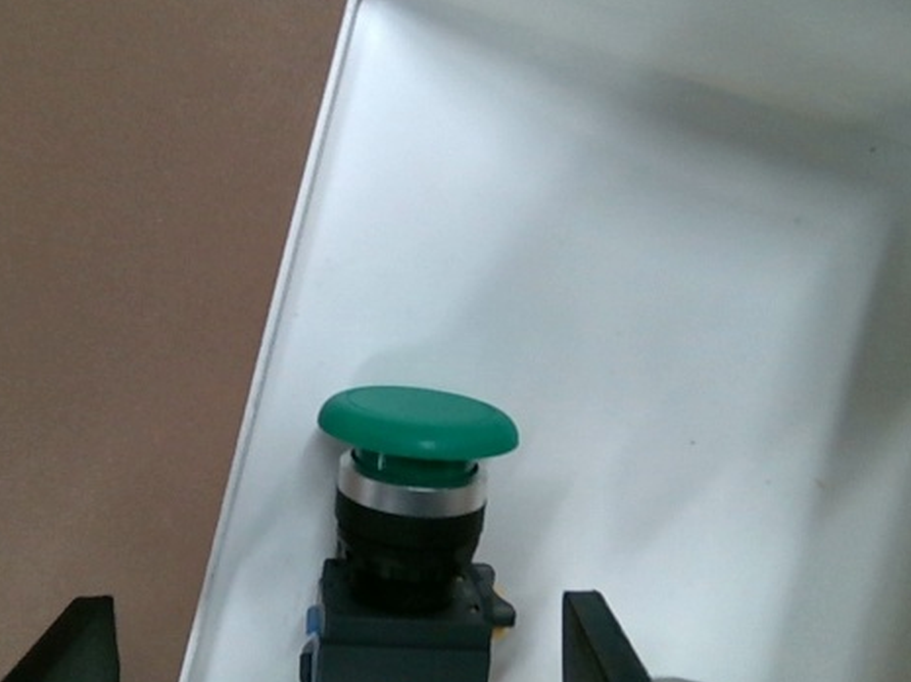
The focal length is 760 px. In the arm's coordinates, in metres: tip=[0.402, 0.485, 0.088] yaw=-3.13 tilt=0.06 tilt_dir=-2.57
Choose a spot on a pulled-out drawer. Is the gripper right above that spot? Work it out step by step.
Pulled-out drawer: pixel (700, 212)
Spot straight below the gripper: (340, 610)
Error right in the picture ≈ 0.092 m
Error up in the picture ≈ 0.086 m
Picture right, in the arm's axes = (cos(yaw), sin(yaw)) = (cos(-3.13), sin(-3.13)) = (-1.000, -0.012)
Picture up, in the arm's axes = (-sin(yaw), cos(yaw)) = (0.012, -1.000)
Move = error right × picture right + error up × picture up = 0.092 × (-1.000, -0.012) + 0.086 × (0.012, -1.000) = (-0.091, -0.087) m
Goal = tip + move = (0.402, 0.485) + (-0.091, -0.087) = (0.311, 0.398) m
Length of the move = √((-0.091)² + (-0.087)²) = 0.126 m
Lined up (within 0.02 m)? 0.126 ≥ 0.02, so no
